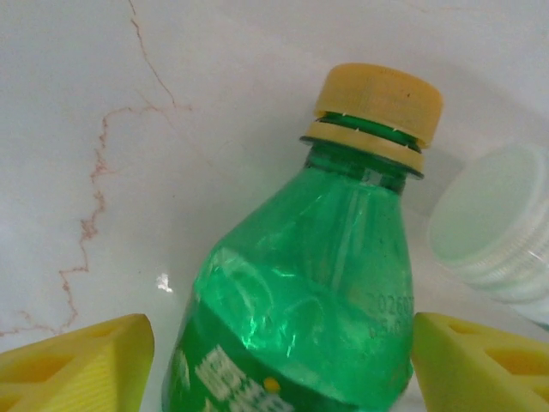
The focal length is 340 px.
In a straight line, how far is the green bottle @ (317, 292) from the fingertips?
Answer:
About 3.0cm.
